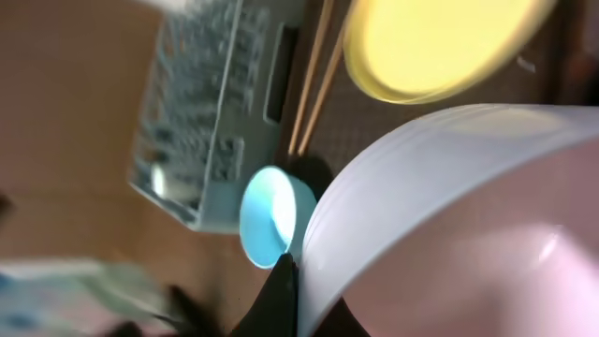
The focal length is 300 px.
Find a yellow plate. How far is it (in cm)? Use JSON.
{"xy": [425, 46], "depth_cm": 28.2}
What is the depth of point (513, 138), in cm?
6.2
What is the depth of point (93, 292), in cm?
90.8
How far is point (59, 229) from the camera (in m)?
0.84
